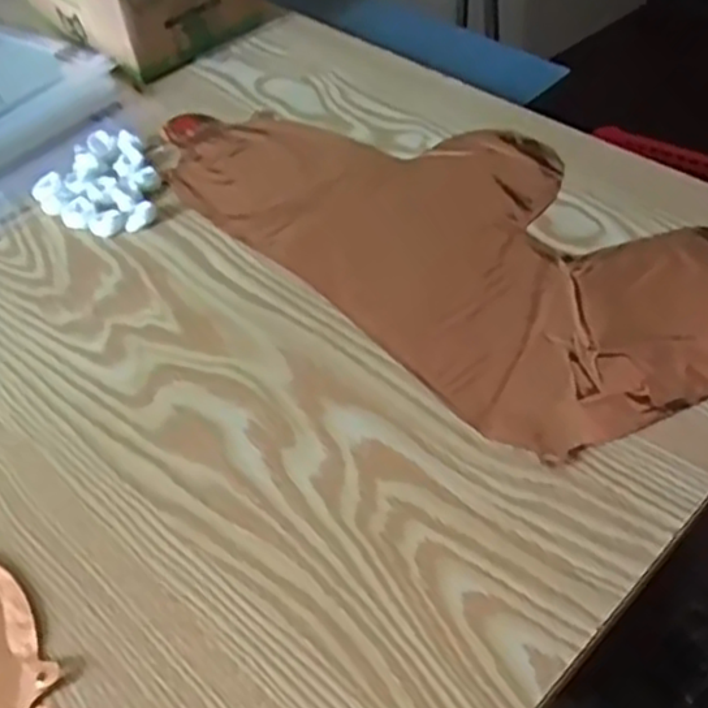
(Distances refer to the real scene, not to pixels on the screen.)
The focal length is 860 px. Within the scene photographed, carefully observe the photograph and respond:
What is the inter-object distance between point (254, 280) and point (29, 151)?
0.233 meters

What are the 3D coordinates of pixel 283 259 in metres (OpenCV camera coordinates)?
(-0.044, -0.058, 0.537)

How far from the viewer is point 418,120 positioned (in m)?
0.626

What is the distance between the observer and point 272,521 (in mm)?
403

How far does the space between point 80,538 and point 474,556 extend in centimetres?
18.5

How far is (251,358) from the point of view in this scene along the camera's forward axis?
0.480 m

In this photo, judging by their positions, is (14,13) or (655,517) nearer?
(655,517)

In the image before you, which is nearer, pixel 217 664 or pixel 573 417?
pixel 217 664

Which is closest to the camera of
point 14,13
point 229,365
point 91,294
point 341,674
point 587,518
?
point 341,674

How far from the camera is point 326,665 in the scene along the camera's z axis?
0.352 m

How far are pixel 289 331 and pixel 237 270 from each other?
66mm

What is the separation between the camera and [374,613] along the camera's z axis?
36.5 centimetres

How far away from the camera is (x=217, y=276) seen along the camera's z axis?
531 millimetres

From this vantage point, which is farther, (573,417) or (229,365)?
(229,365)

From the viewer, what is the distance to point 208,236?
1.826ft

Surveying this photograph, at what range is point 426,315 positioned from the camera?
48.9 centimetres

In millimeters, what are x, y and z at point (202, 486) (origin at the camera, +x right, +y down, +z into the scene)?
(-74, 65, 423)

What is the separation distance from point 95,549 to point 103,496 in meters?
0.030

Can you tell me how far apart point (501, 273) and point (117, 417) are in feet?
0.758

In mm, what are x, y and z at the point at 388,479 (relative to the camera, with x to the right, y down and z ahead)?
(17, 60, 413)

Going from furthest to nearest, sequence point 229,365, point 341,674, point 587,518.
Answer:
point 229,365
point 587,518
point 341,674

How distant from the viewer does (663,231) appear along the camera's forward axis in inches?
20.51

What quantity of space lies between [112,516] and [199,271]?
17.6 cm
